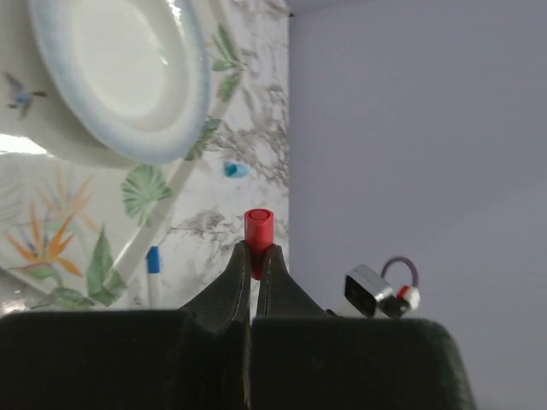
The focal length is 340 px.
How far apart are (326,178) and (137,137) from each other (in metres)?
0.58

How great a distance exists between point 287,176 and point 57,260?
1.884 ft

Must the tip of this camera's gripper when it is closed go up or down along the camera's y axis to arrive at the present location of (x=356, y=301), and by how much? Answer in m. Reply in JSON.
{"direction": "down", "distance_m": 0.075}

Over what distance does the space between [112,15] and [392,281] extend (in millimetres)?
733

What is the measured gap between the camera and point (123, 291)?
32.6cm

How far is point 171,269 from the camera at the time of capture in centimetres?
42.0

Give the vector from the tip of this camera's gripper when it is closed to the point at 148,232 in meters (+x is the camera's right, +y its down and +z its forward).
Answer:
(-0.134, 0.007, 0.218)

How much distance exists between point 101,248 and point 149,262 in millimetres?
69

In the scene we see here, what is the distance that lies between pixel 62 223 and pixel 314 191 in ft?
2.08

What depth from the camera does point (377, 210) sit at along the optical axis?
2.606 feet

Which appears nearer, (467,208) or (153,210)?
(153,210)

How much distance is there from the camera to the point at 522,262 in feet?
2.27

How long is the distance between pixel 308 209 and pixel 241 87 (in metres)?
0.37

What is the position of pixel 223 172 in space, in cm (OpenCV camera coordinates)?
(-8.3, -5.8, 53.4)

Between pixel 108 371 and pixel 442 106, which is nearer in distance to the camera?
pixel 108 371

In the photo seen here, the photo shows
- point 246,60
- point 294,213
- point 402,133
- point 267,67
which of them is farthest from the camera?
point 294,213

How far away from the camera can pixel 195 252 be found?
18.41 inches

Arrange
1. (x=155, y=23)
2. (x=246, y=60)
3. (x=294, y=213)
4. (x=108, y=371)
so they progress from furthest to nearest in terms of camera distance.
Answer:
(x=294, y=213) > (x=246, y=60) > (x=155, y=23) > (x=108, y=371)

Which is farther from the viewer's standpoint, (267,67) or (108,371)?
(267,67)

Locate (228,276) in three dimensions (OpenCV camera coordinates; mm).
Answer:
(-14, 21, 102)

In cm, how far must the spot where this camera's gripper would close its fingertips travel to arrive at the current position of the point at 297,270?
74.0

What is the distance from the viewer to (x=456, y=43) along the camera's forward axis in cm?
72.2

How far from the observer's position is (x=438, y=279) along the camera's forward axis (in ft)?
2.46

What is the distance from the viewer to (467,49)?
71.4 centimetres

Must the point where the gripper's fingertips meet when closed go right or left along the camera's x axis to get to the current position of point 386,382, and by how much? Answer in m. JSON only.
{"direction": "right", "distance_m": 0.016}

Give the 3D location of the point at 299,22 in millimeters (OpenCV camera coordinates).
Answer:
(61, -480, 855)

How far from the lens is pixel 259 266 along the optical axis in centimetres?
11.2
